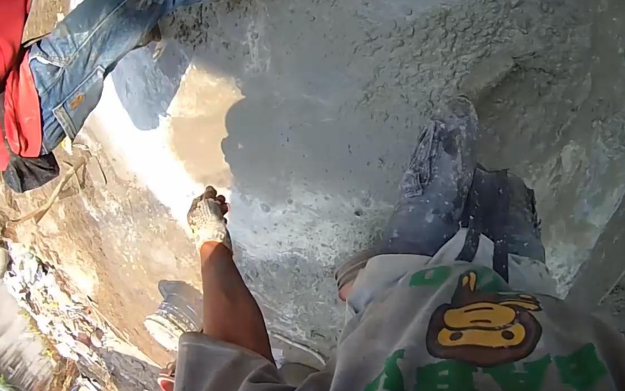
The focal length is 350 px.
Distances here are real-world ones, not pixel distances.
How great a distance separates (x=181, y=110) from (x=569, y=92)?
1478mm

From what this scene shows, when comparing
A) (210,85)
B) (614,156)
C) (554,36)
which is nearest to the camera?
(554,36)

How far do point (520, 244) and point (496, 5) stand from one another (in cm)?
71.3

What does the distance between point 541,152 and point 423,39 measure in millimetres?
550

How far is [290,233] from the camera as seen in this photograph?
150.1 cm

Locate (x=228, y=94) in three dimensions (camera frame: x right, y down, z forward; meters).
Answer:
(-0.328, -0.368, 1.252)

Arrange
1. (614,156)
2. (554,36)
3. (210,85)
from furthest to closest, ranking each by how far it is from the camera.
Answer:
(210,85) → (614,156) → (554,36)

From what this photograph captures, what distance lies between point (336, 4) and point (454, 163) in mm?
696

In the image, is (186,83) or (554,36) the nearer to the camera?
(554,36)

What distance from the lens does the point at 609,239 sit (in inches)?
35.49

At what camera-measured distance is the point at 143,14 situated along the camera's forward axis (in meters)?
0.587

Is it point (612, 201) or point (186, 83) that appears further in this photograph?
point (186, 83)

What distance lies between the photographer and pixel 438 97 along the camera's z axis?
3.262ft

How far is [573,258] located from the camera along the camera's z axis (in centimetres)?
109.4

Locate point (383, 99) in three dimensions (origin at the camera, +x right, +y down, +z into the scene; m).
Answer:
(0.226, -0.310, 1.071)

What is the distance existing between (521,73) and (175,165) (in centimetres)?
150.9

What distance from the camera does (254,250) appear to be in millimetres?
1647

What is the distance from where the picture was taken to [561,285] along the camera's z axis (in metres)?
1.169

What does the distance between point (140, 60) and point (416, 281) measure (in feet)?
4.981

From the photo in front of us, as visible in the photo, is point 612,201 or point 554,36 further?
point 612,201

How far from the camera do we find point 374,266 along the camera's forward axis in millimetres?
506

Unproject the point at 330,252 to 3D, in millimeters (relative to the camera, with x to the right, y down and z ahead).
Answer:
(71, 242, 1466)

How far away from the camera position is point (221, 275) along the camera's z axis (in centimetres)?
48.9
